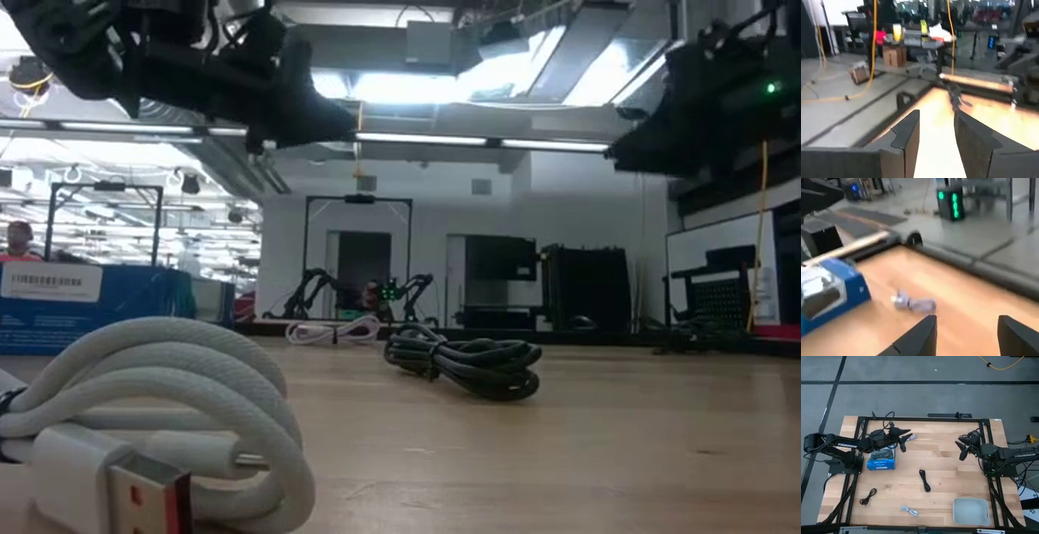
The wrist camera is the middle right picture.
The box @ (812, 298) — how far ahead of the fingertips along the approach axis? 0.305m
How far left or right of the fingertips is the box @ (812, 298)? left: 0.264m
